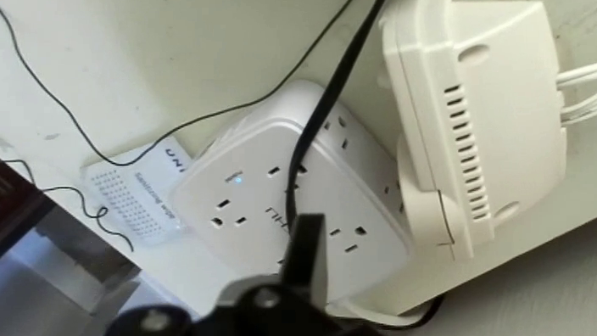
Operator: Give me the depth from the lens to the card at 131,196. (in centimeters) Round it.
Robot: 39
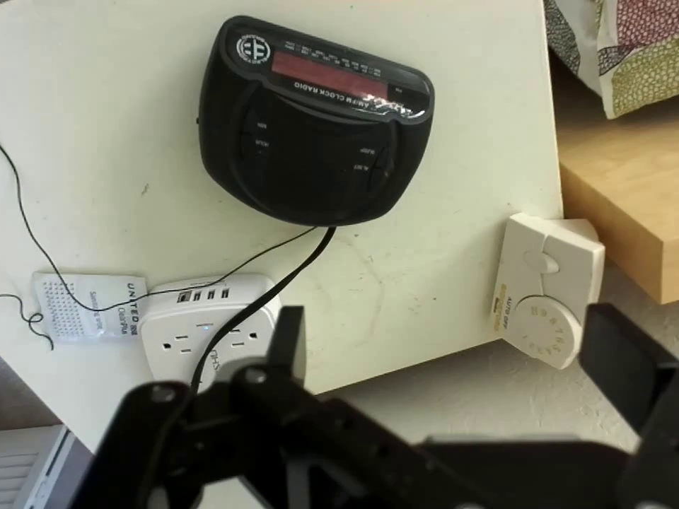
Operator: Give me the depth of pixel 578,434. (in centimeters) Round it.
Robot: 41
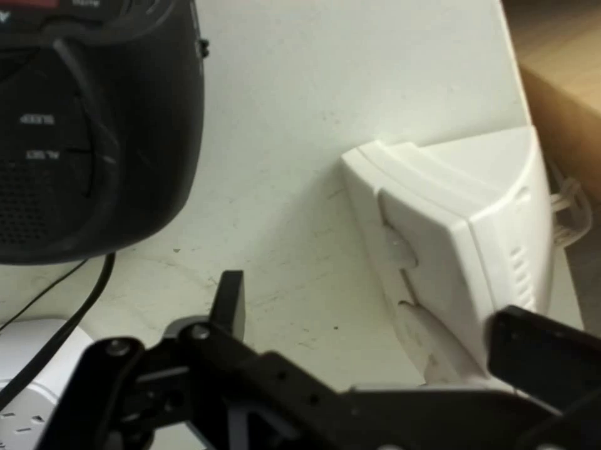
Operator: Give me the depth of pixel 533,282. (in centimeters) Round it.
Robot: 15
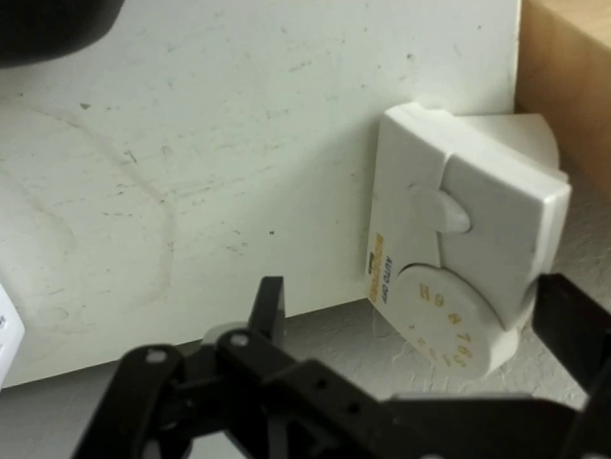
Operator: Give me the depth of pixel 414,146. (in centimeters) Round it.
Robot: 17
